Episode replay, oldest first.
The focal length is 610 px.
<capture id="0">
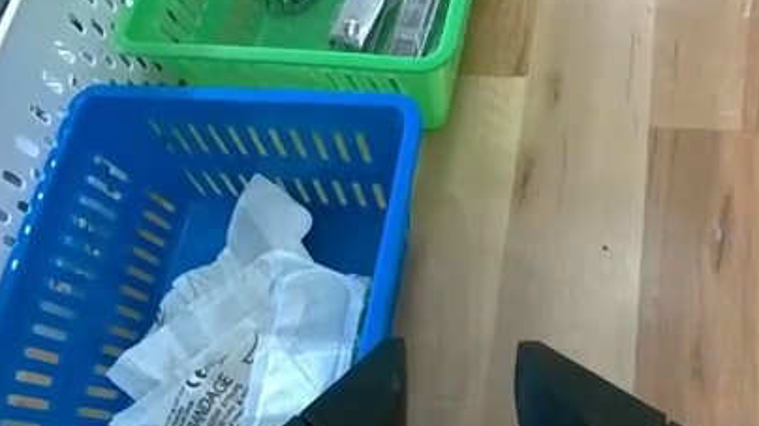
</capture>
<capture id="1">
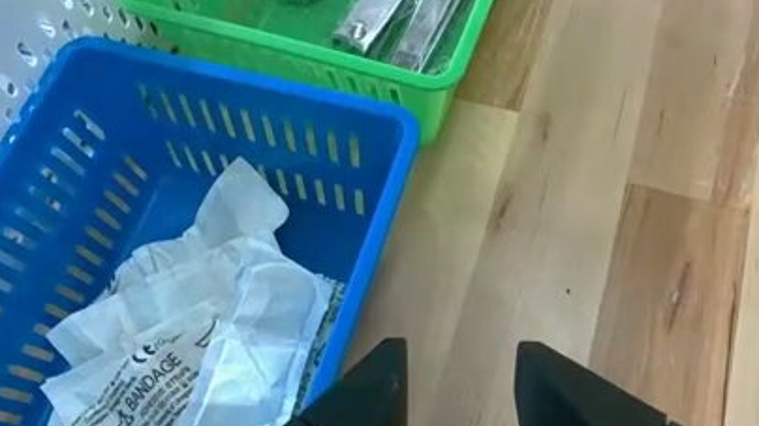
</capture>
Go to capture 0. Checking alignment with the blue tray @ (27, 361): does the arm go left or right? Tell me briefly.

For the blue tray @ (27, 361), it's left.

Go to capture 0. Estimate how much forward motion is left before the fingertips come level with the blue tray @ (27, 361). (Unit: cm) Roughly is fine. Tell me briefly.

6 cm forward.

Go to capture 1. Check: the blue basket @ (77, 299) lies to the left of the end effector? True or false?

true

